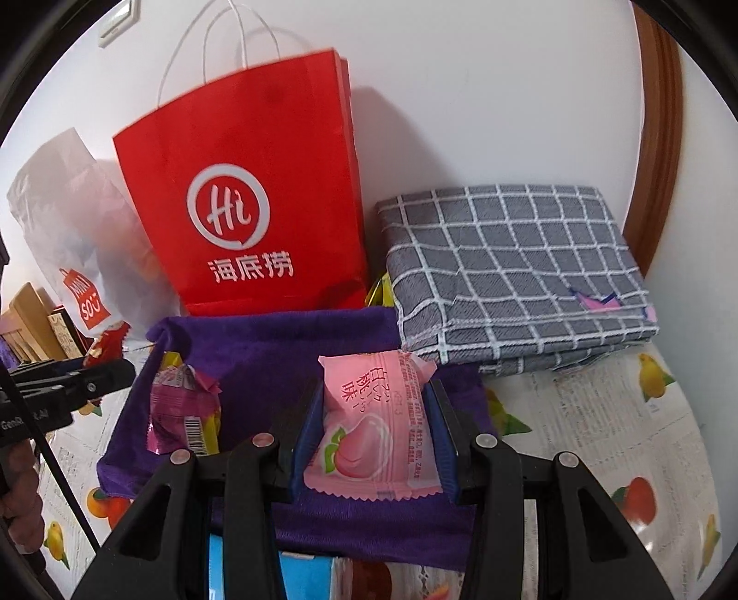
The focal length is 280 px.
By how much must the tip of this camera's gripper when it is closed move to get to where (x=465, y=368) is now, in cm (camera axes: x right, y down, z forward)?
(7.1, 0.6, 8.6)

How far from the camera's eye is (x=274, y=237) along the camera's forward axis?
23.4 centimetres

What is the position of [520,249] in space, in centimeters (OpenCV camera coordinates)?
(16.8, -7.4, 29.0)

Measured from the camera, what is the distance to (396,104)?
0.845ft

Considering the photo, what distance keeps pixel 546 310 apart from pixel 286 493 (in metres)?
0.25

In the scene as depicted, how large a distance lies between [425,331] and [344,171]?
13.9cm

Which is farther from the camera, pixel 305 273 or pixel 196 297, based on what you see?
pixel 196 297

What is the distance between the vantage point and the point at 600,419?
7.51 inches

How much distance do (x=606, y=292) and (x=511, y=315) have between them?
0.16 metres

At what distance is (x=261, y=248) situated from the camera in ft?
0.79

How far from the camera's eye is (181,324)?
0.29 m

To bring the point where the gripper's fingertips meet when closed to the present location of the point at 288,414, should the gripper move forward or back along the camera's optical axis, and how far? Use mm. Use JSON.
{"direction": "back", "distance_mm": 40}

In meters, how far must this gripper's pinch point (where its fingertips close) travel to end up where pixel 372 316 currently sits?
0.15

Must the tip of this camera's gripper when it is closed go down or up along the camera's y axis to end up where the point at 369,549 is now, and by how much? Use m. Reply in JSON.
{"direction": "down", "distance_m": 0.101}

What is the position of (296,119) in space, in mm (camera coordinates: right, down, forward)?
(-57, -143, 168)

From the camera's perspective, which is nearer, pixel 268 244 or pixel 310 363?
pixel 268 244

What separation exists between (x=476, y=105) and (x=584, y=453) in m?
0.38

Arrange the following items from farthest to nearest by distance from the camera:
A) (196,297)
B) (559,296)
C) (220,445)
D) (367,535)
1. (196,297)
2. (559,296)
3. (220,445)
4. (367,535)

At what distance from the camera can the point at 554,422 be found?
20.1cm

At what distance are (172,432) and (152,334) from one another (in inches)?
6.78

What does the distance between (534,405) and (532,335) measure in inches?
2.57

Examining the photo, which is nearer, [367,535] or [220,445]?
[367,535]

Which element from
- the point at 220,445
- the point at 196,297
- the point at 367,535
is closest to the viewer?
the point at 367,535

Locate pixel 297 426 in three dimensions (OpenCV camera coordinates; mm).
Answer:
(-25, 36, 84)

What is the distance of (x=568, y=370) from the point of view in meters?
0.23

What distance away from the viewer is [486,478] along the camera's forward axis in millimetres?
63

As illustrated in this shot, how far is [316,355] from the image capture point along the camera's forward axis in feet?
0.91
